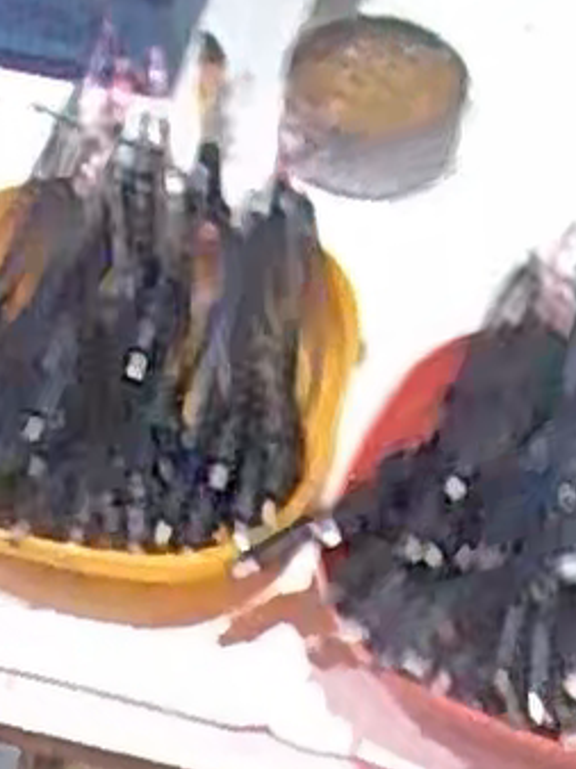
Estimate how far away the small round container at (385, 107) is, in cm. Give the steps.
Endpoints: (281, 103), (468, 103)
True span ≈ 6.4 cm
Span in the image = 468 - 281 = 187 px
Focal length ≈ 1580 px
Depth = focal length * true span / span in the image = 1580 * 6.4 / 187 = 54.1 cm
